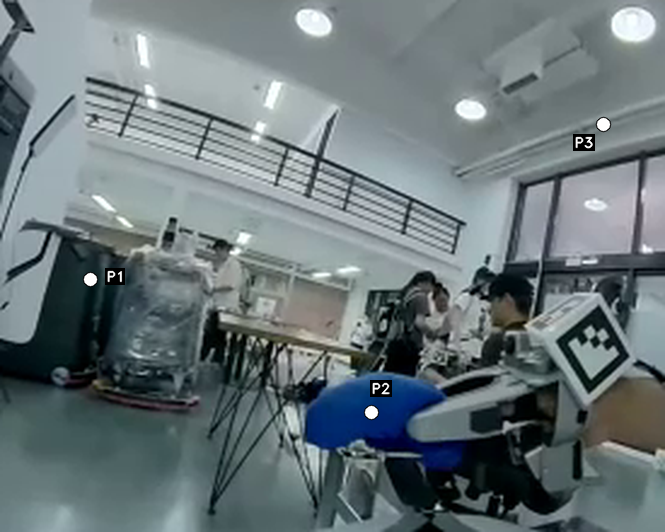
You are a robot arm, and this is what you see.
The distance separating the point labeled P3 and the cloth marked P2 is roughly 6.20 metres.
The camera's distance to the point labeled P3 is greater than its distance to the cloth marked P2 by 4.23 metres.
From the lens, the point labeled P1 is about 2.52 metres away.
